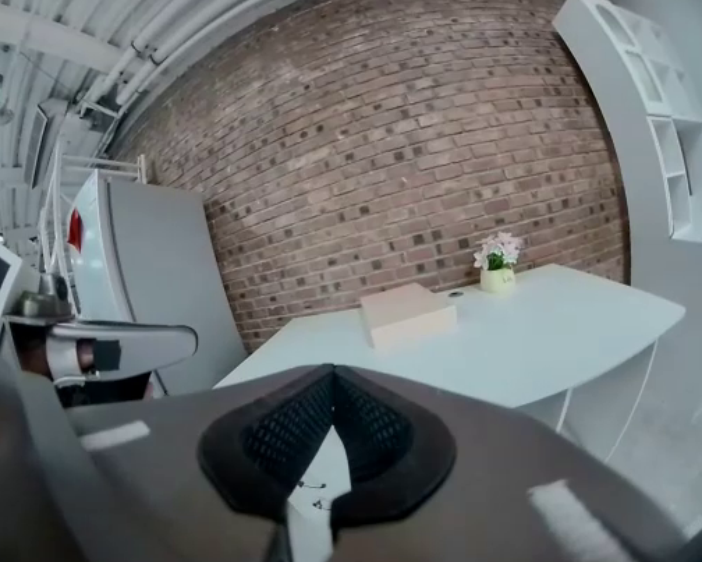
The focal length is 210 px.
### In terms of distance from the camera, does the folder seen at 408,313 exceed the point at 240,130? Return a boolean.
false

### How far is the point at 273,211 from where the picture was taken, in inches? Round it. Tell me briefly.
Along the camera's viewing axis, the point at 273,211 is 35 in out.

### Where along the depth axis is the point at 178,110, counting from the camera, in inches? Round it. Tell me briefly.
In camera coordinates, the point at 178,110 has a depth of 33 in.

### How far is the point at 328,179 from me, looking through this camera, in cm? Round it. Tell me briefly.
Relative to the camera, the point at 328,179 sits at a depth of 82 cm.

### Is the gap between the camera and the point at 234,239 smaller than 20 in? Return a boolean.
false

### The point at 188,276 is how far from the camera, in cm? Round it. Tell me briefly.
The distance between the lens and the point at 188,276 is 76 cm.

